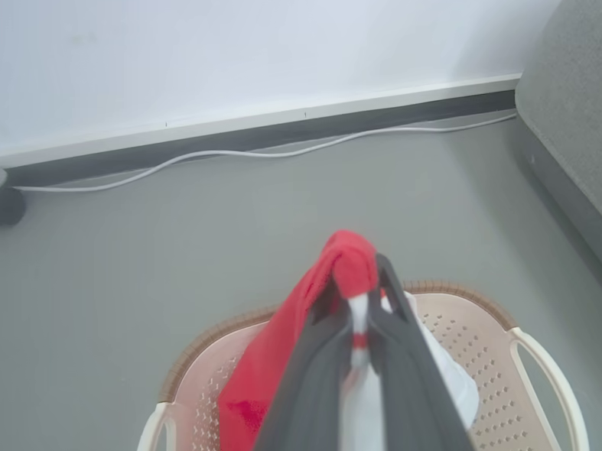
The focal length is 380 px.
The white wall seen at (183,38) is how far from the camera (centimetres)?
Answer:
Approximately 48.7 centimetres.
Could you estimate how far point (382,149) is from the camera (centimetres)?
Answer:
Approximately 61.4 centimetres.
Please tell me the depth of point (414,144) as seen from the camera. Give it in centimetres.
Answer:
Approximately 61.6 centimetres.
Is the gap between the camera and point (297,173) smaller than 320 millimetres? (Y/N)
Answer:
N.
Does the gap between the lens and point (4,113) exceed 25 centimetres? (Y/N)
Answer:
Y.
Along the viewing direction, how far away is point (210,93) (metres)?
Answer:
Approximately 0.562 metres.
